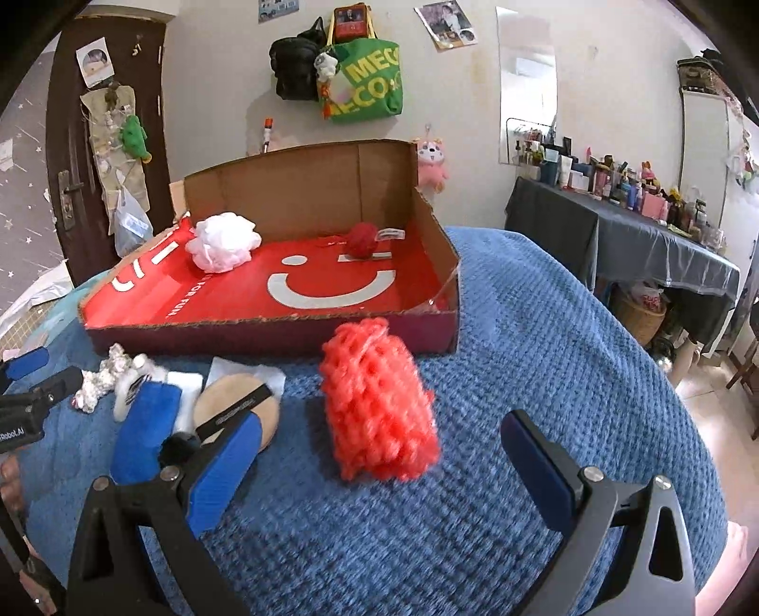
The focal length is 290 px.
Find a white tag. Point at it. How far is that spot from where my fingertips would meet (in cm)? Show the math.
Where the fingertips would meet: pixel (382, 409), depth ≈ 12.9 cm
White tag: pixel (385, 234), depth ≈ 30.7 cm
Forward = object depth - fingertip depth = 30.7 - 12.9 = 17.8 cm
Right of the fingertips ≈ 0.5 cm
Down from the fingertips ≈ -14.0 cm
Total distance = √(forward² + right² + down²) = √(17.8² + 0.5² + (-14.0)²) = 22.7 cm
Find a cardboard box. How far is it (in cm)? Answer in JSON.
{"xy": [309, 191], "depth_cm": 36.1}
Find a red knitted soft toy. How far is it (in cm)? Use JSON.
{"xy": [380, 420], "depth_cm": 10.7}
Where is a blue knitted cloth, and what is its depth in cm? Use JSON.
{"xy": [457, 539], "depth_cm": 10.0}
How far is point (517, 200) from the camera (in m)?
1.118
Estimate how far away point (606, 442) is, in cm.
12.6
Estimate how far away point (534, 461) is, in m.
0.077
